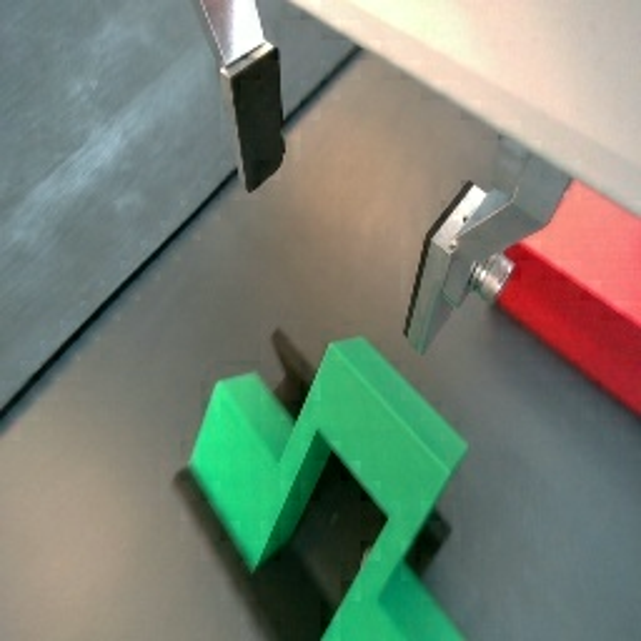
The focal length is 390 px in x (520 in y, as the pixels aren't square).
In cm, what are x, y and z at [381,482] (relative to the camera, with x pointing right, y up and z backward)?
(2.7, -4.8, -15.5)

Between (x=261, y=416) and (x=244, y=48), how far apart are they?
0.427 feet

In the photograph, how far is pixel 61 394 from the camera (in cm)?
29.2

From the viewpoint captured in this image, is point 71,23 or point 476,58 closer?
point 476,58

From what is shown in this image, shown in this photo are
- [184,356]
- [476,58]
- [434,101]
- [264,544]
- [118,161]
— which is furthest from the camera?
[434,101]

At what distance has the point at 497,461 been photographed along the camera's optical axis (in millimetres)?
228

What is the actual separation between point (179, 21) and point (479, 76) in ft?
1.100

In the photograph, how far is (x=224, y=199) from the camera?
13.49 inches

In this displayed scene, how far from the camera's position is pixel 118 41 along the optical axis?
1.013 ft

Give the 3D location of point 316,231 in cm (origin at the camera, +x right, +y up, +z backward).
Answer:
(0.3, 5.3, -31.3)

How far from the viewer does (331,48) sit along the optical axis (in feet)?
1.237

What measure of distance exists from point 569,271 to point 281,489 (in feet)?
0.570

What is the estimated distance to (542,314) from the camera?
0.778 feet

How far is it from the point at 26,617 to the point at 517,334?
33.4cm

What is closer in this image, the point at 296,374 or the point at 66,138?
the point at 296,374

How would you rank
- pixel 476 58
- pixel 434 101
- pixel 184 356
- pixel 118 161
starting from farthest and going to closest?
pixel 434 101, pixel 118 161, pixel 184 356, pixel 476 58

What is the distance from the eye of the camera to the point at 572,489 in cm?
21.6

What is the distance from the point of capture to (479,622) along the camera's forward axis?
0.656 ft

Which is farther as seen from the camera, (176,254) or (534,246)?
(176,254)

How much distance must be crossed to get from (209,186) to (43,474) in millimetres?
205

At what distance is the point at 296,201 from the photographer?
0.329 metres

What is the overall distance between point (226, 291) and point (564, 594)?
25.5cm

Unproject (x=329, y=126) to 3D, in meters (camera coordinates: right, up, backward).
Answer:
(0.014, 0.133, -0.357)
